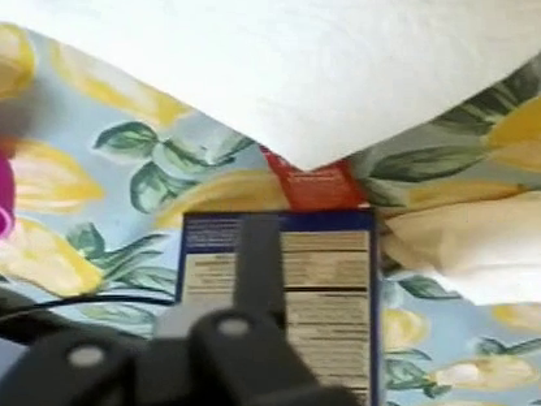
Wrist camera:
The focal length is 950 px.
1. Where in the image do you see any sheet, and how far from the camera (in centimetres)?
(314, 44), 31 centimetres
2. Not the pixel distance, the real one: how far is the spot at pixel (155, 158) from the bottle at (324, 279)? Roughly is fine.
Not visible
